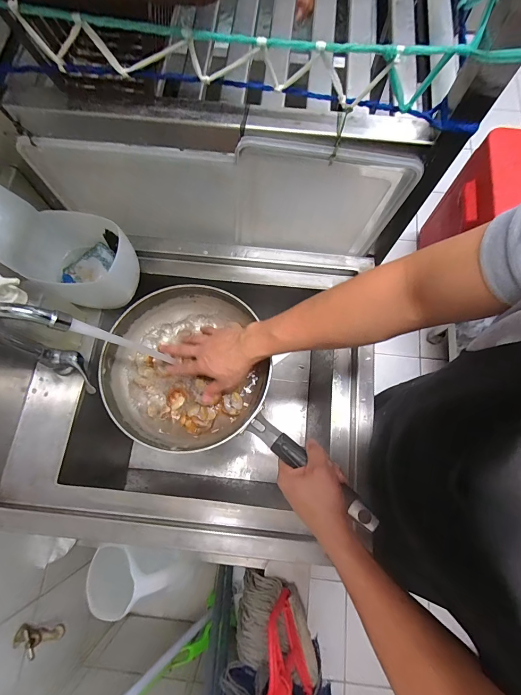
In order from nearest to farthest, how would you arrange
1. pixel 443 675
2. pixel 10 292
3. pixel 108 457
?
pixel 443 675 < pixel 10 292 < pixel 108 457

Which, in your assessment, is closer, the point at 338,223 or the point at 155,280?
the point at 338,223

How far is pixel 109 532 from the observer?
1.602 feet

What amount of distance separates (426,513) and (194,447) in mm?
349

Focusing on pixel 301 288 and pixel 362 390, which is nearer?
pixel 362 390

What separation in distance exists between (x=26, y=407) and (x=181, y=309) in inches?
12.97

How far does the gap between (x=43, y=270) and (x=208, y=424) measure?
0.422 metres

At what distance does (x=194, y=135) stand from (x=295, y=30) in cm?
72.5

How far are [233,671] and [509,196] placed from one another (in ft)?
5.375

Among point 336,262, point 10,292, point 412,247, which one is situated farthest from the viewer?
point 412,247

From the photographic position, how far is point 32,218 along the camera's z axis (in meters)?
0.532

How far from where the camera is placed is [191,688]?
2.945 ft

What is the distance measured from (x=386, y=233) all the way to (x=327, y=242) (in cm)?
10.8

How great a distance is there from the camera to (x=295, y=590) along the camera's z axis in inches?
27.61

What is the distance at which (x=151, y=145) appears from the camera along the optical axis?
43.5 centimetres

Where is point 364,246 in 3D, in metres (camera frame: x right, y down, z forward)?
(0.199, -0.193, 0.606)

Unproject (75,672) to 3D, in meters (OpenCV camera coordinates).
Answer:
(-0.505, 0.885, 0.865)

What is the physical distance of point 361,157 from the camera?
0.414m

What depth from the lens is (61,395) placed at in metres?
0.583

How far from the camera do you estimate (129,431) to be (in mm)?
499

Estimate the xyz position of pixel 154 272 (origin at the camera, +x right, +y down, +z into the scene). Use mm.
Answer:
(-216, -153, 647)

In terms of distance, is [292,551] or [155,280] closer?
[292,551]

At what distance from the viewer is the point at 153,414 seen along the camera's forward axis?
553mm
